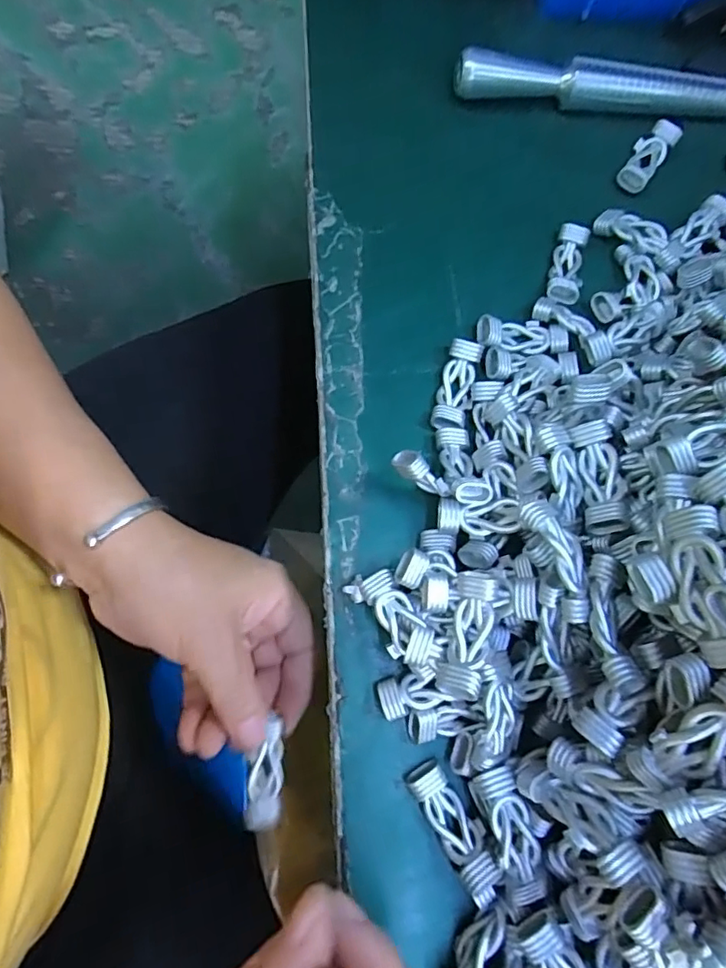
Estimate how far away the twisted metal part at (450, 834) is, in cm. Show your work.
Edge pixels: (420, 765), (495, 898)
Real size ≈ 5.8 cm
Apparent size = √((495 - 420)² + (898 - 765)²) = 153 px
Focal length ≈ 560 px
Depth = focal length × real size / apparent size = 560 × 5.8 / 153 = 21.2 cm
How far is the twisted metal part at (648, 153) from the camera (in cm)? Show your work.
Edge pixels: (671, 121), (622, 191)
Real size ≈ 4.6 cm
Apparent size = √((671 - 622)² + (191 - 121)²) = 85 px
Depth = focal length × real size / apparent size = 560 × 4.6 / 85 = 30.3 cm
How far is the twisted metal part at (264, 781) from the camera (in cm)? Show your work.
Edge pixels: (270, 716), (263, 832)
Real size ≈ 5.2 cm
Apparent size = √((270 - 263)² + (832 - 716)²) = 116 px
Depth = focal length × real size / apparent size = 560 × 5.2 / 116 = 25.1 cm
